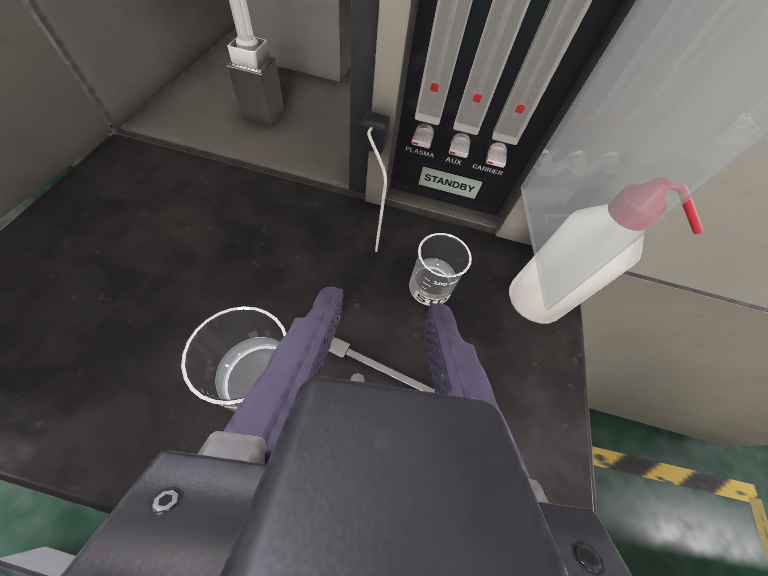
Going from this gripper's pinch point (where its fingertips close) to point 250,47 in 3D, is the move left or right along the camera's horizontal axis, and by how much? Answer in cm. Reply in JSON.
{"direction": "left", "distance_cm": 17.9}

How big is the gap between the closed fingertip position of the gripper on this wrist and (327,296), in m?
0.03

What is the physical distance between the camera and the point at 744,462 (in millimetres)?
926

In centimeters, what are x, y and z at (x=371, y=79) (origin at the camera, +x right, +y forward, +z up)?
(-1.3, 32.0, 20.9)

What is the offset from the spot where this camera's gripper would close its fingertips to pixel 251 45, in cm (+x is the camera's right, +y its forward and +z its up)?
(-17.7, 25.7, 33.5)

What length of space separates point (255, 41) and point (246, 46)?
15mm

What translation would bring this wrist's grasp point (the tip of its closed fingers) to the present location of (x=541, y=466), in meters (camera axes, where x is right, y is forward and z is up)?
(0.151, 0.138, -0.160)

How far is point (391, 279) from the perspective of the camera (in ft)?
1.29

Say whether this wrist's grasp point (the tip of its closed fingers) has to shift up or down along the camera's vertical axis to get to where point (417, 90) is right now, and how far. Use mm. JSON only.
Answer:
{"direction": "up", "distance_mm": 222}

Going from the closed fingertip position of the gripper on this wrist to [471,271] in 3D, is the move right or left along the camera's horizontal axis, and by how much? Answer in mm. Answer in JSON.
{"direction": "right", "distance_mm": 113}

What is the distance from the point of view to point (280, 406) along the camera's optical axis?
0.274ft

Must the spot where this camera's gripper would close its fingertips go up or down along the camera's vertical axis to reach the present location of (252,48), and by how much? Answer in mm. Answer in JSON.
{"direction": "up", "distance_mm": 333}

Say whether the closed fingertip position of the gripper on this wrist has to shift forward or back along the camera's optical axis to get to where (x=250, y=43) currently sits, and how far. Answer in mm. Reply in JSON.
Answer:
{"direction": "forward", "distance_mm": 256}

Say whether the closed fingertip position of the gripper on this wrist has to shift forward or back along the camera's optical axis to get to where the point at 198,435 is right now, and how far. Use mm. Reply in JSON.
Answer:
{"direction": "forward", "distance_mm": 121}

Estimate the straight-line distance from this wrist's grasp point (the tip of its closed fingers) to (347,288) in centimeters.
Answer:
21.8

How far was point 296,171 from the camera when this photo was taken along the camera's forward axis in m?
0.46

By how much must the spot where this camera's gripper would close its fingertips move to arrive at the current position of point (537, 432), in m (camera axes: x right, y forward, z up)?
(0.155, 0.154, -0.134)

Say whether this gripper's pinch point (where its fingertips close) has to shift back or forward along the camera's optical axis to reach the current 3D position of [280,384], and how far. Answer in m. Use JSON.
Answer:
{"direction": "back", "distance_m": 0.077}

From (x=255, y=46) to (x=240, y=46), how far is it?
0.02m
